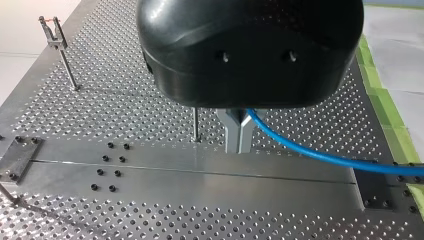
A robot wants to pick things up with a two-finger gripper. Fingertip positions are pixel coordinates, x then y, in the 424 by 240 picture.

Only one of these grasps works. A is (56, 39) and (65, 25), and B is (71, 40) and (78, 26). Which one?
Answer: A

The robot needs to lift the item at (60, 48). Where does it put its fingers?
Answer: [[37, 28], [70, 33]]

